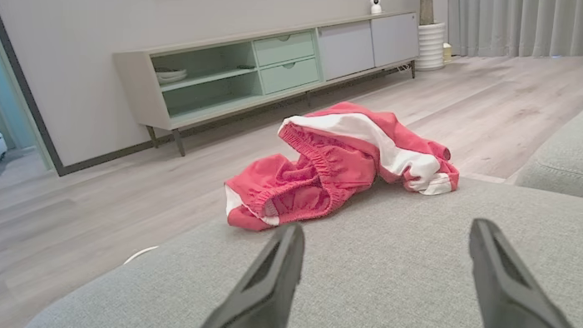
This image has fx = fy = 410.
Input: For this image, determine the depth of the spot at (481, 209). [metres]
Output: 0.382 metres
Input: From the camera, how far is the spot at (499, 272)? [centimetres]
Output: 7.7 centimetres
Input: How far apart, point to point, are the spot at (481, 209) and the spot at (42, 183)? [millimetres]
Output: 2238 millimetres
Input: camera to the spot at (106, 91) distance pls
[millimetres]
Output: 2289 millimetres
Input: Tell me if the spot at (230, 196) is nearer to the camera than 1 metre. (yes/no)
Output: Yes
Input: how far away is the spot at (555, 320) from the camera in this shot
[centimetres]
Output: 6.3 centimetres
